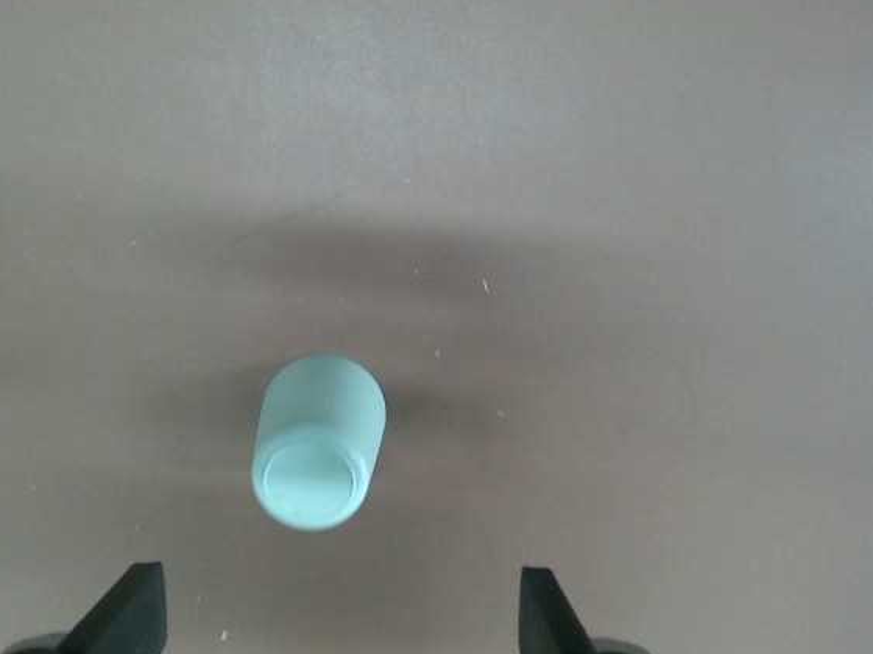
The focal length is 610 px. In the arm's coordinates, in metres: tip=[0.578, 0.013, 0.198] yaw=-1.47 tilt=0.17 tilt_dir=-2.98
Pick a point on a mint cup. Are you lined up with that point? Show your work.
Mint cup: at (320, 428)
Where the gripper would land: (363, 370)
Gap right in the image ~ -0.019 m
Gap up in the image ~ -0.007 m
Image right, in the arm's axes = (cos(yaw), sin(yaw)) = (cos(-1.47), sin(-1.47)) = (0.101, -0.995)
Image up, in the arm's axes = (-sin(yaw), cos(yaw)) = (0.995, 0.101)
Move = gap right * image right + gap up * image up = -0.019 * (0.101, -0.995) + (-0.007) * (0.995, 0.101) = (-0.009, 0.018) m
Target = tip + move = (0.578, 0.013) + (-0.009, 0.018) = (0.569, 0.031) m
Distance to move = sqrt((-0.009)**2 + 0.018**2) = 0.02012 m
Lined up (within 0.02 m)? 0.02012 >= 0.02, so no
